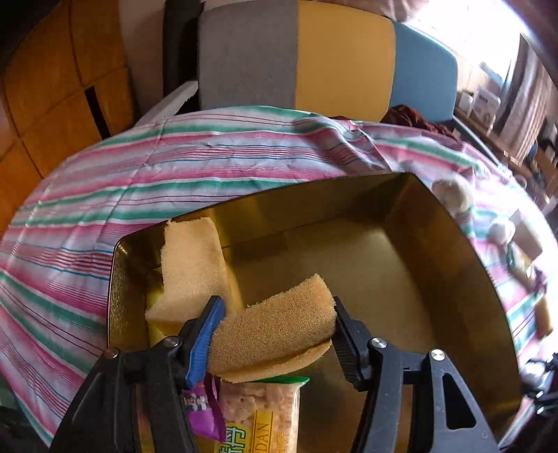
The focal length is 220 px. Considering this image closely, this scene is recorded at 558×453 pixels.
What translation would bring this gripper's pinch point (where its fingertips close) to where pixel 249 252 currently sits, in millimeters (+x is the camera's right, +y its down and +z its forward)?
(-20, -27, 50)

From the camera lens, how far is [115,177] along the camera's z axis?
9.95 inches

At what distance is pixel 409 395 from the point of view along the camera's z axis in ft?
0.364

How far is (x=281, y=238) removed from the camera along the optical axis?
18.8 centimetres

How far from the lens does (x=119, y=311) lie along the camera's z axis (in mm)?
113

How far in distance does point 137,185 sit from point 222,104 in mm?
641

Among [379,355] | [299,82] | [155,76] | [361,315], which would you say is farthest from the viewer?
[155,76]

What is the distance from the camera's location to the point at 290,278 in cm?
16.8

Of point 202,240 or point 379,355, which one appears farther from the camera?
point 202,240

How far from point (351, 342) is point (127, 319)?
14.3 cm

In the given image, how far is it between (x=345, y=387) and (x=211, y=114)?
38.9 centimetres

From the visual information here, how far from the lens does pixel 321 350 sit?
9.8cm

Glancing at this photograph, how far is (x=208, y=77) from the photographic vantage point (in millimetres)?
601

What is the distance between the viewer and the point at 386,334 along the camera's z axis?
0.462 feet

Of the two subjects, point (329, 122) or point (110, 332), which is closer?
point (110, 332)

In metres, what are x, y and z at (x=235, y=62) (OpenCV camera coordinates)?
(-0.142, -0.656, 0.565)

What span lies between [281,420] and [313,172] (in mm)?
241

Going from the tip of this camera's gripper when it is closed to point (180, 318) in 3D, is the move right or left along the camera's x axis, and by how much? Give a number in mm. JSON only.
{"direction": "left", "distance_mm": 50}

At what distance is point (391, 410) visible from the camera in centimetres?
3.8

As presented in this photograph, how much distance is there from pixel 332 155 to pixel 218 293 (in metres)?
0.227

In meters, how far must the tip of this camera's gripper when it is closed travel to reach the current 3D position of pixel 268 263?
0.049

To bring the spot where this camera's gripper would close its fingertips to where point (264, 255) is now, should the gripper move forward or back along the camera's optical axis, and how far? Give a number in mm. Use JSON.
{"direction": "forward", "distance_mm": 49}

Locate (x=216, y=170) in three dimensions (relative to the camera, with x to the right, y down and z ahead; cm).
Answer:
(-7.1, -8.9, 24.5)

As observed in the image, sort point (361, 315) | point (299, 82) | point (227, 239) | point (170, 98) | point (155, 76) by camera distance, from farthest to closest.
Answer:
point (155, 76) → point (299, 82) → point (170, 98) → point (227, 239) → point (361, 315)

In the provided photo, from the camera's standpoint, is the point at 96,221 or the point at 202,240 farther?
the point at 96,221

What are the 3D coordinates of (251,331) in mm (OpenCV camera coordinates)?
(-10, 39, 90)

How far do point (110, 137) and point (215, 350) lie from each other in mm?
455
